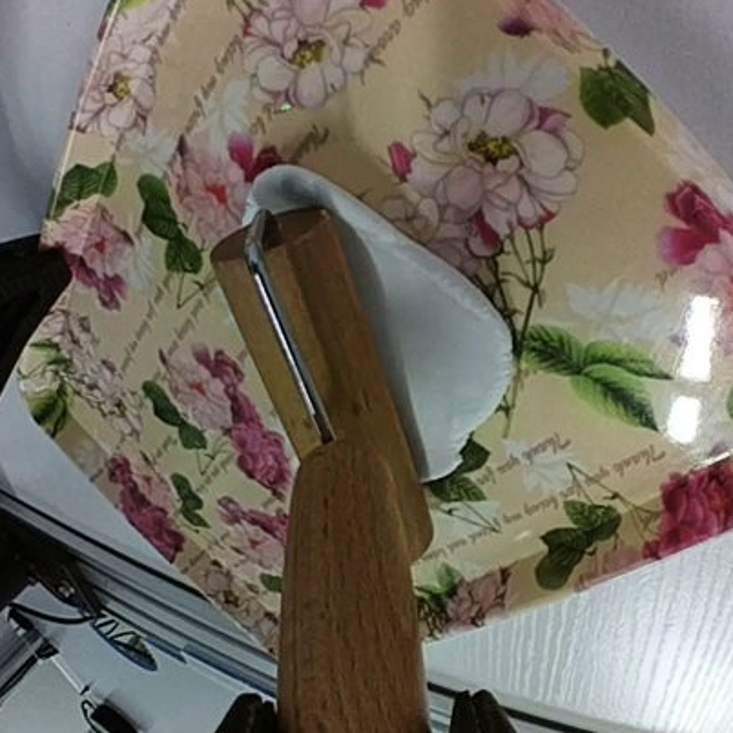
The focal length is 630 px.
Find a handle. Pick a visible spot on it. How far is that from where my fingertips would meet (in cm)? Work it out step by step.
Where the fingertips would meet: at (389, 715), depth: about 9.4 cm
Handle: at (354, 708), depth: about 8.2 cm
Ahead = object depth - fingertip depth = 8.2 - 9.4 = -1.2 cm
Right of the fingertips: about -0.5 cm
Down from the fingertips: about -0.7 cm
Total distance = sqrt(ahead^2 + right^2 + down^2) = sqrt((-1.2)^2 + (-0.5)^2 + (-0.7)^2) = 1.5 cm
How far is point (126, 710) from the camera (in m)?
0.691
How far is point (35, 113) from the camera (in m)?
0.200
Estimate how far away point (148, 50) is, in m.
0.159
